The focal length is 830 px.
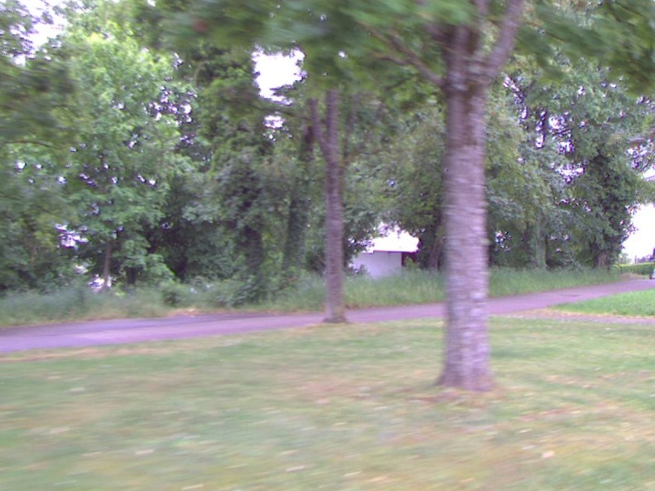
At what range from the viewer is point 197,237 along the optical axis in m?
37.5

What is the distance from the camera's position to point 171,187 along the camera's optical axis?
38.3 meters

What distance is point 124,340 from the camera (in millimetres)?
13186

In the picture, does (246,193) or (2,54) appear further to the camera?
(246,193)

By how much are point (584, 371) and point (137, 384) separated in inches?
188

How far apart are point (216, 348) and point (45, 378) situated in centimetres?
347

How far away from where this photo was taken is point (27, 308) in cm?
2091

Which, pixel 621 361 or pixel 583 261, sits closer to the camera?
pixel 621 361

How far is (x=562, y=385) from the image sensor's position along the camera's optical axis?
758 centimetres

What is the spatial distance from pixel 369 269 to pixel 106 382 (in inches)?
661

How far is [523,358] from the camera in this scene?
9703 mm

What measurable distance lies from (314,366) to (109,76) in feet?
81.3

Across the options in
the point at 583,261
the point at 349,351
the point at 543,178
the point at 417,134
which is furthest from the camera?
the point at 583,261

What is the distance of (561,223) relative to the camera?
37211 mm

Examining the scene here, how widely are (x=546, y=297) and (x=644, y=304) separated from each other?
4845 millimetres

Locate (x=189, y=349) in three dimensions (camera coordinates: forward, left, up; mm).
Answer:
(10904, 1819, -1329)

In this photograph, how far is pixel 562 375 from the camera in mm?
8598

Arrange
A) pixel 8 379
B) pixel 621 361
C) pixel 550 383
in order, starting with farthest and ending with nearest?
pixel 621 361
pixel 550 383
pixel 8 379

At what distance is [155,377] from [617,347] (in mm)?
6657

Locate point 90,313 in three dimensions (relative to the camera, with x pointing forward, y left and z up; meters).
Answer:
(20.26, 5.83, -1.62)

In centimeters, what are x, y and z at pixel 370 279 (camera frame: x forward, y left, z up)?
(2295, -117, -91)

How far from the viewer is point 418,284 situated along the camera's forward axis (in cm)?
2504
